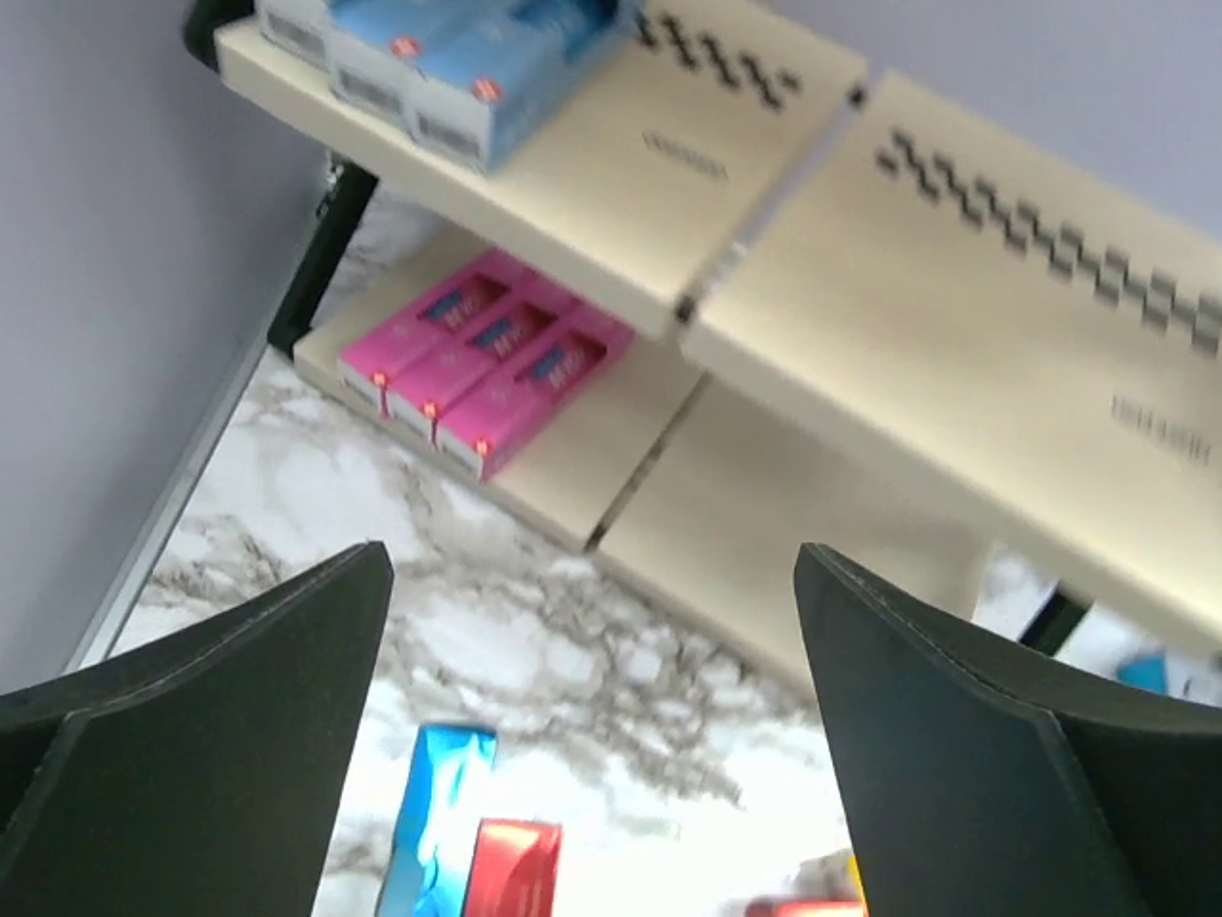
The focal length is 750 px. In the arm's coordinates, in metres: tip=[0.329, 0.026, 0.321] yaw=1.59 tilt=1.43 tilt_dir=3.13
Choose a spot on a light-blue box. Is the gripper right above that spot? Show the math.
Light-blue box: pixel (489, 85)
Where the gripper would land: (504, 791)
Gap right in the image ≈ -0.035 m
Gap up in the image ≈ 0.209 m
Image right, in the arm's axes = (cos(yaw), sin(yaw)) = (cos(1.59), sin(1.59)) = (-0.019, 1.000)
Image up, in the arm's axes = (-sin(yaw), cos(yaw)) = (-1.000, -0.019)
Move = gap right × image right + gap up × image up = -0.035 × (-0.019, 1.000) + 0.209 × (-1.000, -0.019) = (-0.208, -0.039) m
New position = tip + move = (0.329, 0.026) + (-0.208, -0.039) = (0.121, -0.013) m
Length of the move = √((-0.208)² + (-0.039)²) = 0.212 m
Lined up (within 0.02 m)? 0.212 ≥ 0.02, so no
